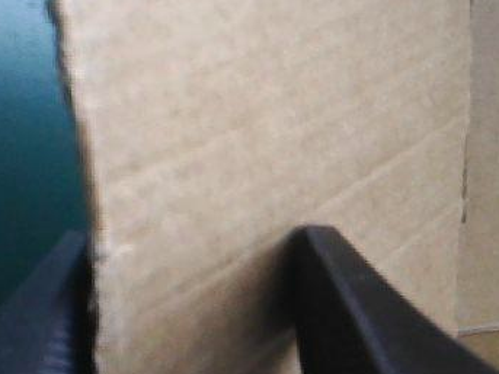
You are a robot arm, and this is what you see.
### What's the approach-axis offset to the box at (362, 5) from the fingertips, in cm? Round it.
Something like 2 cm.

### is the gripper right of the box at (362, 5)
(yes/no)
No

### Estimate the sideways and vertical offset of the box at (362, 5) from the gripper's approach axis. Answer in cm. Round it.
It's 3 cm right and 4 cm up in the gripper's frame.

